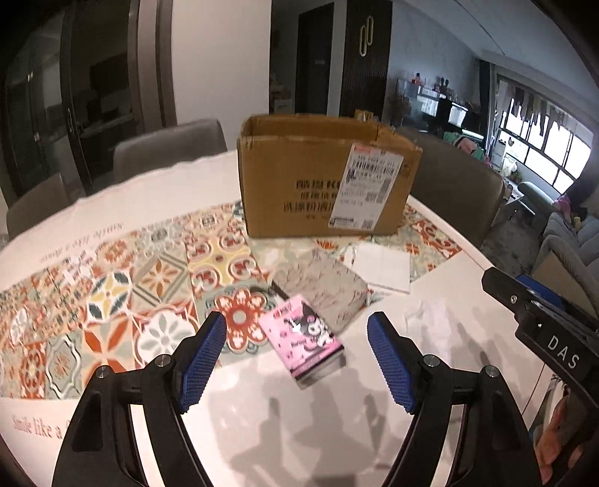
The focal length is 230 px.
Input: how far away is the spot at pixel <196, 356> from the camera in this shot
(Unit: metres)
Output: around 0.077 m
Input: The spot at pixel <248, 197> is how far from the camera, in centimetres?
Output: around 27.4 cm
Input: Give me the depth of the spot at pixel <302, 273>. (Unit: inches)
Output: around 10.6 in
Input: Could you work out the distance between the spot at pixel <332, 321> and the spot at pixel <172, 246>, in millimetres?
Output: around 253 mm
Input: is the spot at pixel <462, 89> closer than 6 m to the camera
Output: yes
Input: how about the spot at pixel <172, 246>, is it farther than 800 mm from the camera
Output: no
